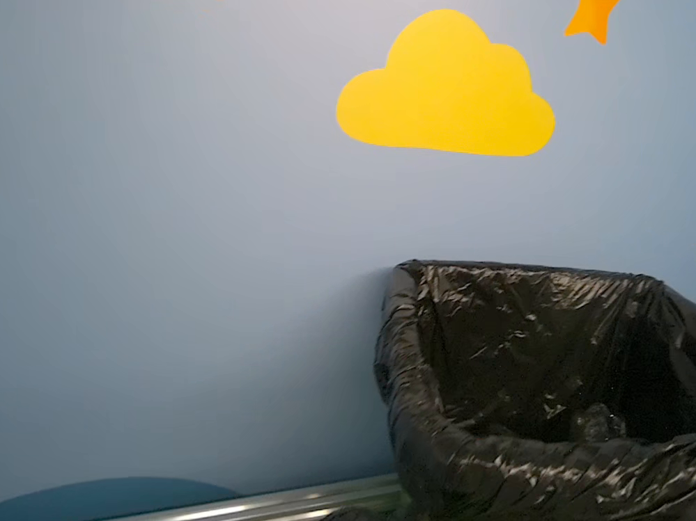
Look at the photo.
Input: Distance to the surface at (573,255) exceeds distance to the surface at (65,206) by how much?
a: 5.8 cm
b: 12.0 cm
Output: b
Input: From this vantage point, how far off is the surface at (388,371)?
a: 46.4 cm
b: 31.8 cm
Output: b
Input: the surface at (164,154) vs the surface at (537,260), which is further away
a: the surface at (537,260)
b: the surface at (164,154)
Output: a
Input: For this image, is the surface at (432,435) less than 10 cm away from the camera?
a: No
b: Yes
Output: a
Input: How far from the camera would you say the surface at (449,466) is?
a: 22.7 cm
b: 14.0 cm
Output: a
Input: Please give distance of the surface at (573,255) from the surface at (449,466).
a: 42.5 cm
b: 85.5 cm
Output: a
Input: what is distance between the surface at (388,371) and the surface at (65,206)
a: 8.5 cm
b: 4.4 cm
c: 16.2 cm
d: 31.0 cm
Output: d
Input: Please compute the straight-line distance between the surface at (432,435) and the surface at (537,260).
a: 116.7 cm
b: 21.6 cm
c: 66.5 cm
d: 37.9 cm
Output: d
